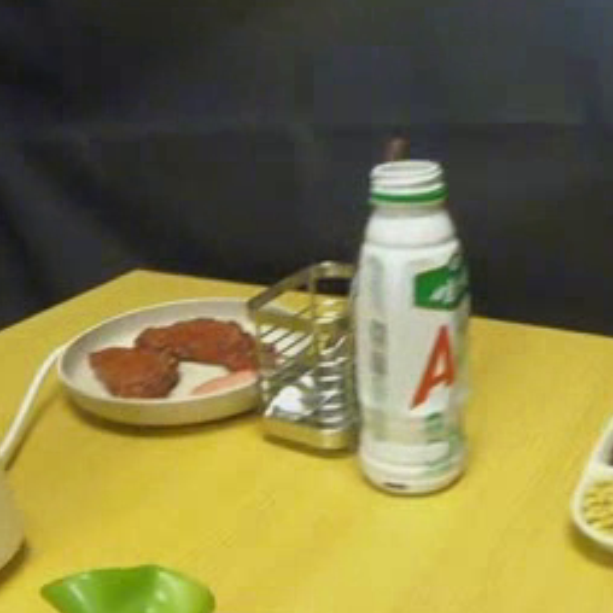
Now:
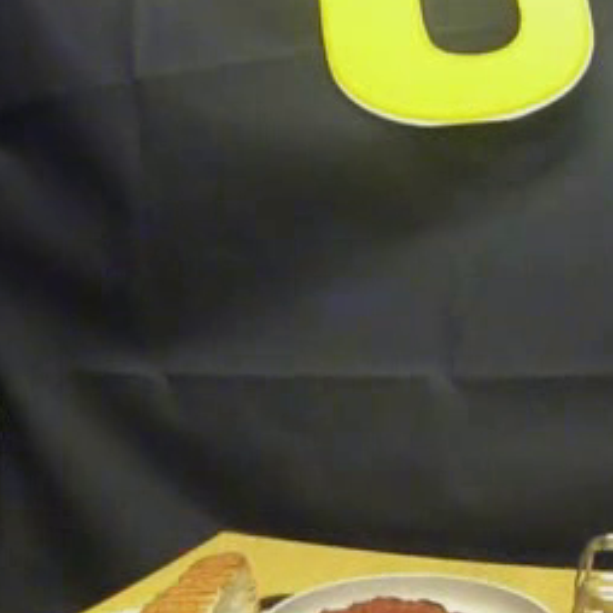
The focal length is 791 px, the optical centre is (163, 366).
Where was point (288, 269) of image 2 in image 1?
[174, 49]
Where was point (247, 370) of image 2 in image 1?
[152, 138]
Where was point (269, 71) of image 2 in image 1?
out of view
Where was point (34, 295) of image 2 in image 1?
out of view
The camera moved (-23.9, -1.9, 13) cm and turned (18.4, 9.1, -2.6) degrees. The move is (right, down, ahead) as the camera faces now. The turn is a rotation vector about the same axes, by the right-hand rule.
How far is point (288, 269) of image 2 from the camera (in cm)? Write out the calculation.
In image 1: (174, 49)
Lens distortion: too large to triangulate
Estimated depth ≈ 77.4 cm
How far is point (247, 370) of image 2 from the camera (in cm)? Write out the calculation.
In image 1: (152, 138)
Lens distortion: too large to triangulate
Estimated depth ≈ 80.4 cm
